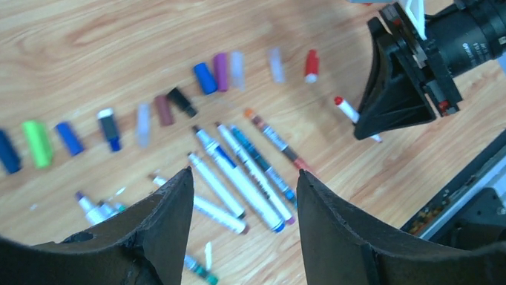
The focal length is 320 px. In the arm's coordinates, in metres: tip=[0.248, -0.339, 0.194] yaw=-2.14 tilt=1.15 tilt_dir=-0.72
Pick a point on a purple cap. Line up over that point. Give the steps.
Purple cap: pixel (220, 60)
Going straight down, the gripper lands at: (188, 197)
Error right in the picture ≈ 0.024 m
Error up in the picture ≈ 0.144 m
Picture right, in the arm's axes = (cos(yaw), sin(yaw)) = (cos(-2.14), sin(-2.14)) = (-0.539, -0.842)
Picture up, in the arm's axes = (-sin(yaw), cos(yaw)) = (0.842, -0.539)
Move = error right × picture right + error up × picture up = 0.024 × (-0.539, -0.842) + 0.144 × (0.842, -0.539) = (0.108, -0.098) m
New position = tip + move = (0.248, -0.339) + (0.108, -0.098) = (0.356, -0.437) m
Distance to move = √(0.108² + (-0.098)²) = 0.146 m
Lined up to begin with (within 0.02 m)? 0.146 ≥ 0.02, so no
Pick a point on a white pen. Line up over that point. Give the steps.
White pen: pixel (255, 171)
Going straight down, the gripper lands at: (188, 197)
Error right in the picture ≈ 0.067 m
Error up in the picture ≈ 0.027 m
Picture right, in the arm's axes = (cos(yaw), sin(yaw)) = (cos(-2.14), sin(-2.14)) = (-0.539, -0.842)
Picture up, in the arm's axes = (-sin(yaw), cos(yaw)) = (0.842, -0.539)
Move = error right × picture right + error up × picture up = 0.067 × (-0.539, -0.842) + 0.027 × (0.842, -0.539) = (-0.013, -0.071) m
New position = tip + move = (0.248, -0.339) + (-0.013, -0.071) = (0.235, -0.410) m
Distance to move = √((-0.013)² + (-0.071)²) = 0.072 m
Lined up to begin with (within 0.02 m)? 0.072 ≥ 0.02, so no
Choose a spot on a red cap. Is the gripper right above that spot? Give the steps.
Red cap: pixel (311, 65)
Going straight down, the gripper lands at: (188, 197)
Error right in the picture ≈ 0.133 m
Error up in the picture ≈ 0.155 m
Picture right, in the arm's axes = (cos(yaw), sin(yaw)) = (cos(-2.14), sin(-2.14)) = (-0.539, -0.842)
Picture up, in the arm's axes = (-sin(yaw), cos(yaw)) = (0.842, -0.539)
Move = error right × picture right + error up × picture up = 0.133 × (-0.539, -0.842) + 0.155 × (0.842, -0.539) = (0.059, -0.196) m
New position = tip + move = (0.248, -0.339) + (0.059, -0.196) = (0.307, -0.535) m
Distance to move = √(0.059² + (-0.196)²) = 0.205 m
Lined up (within 0.02 m)? 0.205 ≥ 0.02, so no
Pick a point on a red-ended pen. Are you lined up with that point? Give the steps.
Red-ended pen: pixel (342, 105)
Going straight down, the gripper lands at: (188, 197)
Error right in the picture ≈ 0.154 m
Error up in the picture ≈ 0.101 m
Picture right, in the arm's axes = (cos(yaw), sin(yaw)) = (cos(-2.14), sin(-2.14)) = (-0.539, -0.842)
Picture up, in the arm's axes = (-sin(yaw), cos(yaw)) = (0.842, -0.539)
Move = error right × picture right + error up × picture up = 0.154 × (-0.539, -0.842) + 0.101 × (0.842, -0.539) = (0.002, -0.184) m
New position = tip + move = (0.248, -0.339) + (0.002, -0.184) = (0.250, -0.523) m
Distance to move = √(0.002² + (-0.184)²) = 0.184 m
Lined up (within 0.02 m)? 0.184 ≥ 0.02, so no
